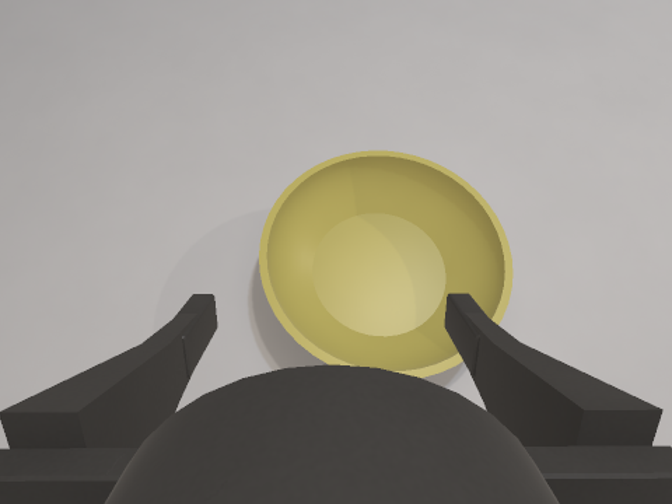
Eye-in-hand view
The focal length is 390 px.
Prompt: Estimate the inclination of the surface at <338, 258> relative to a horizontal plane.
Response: 0°

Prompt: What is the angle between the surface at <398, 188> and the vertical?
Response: 46°

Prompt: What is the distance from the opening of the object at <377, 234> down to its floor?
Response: 3.2 centimeters

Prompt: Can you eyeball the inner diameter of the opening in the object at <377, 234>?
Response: 14.4 centimeters

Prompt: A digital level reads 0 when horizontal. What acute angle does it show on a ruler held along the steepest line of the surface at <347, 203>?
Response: 37°

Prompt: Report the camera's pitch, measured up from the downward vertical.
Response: 26°

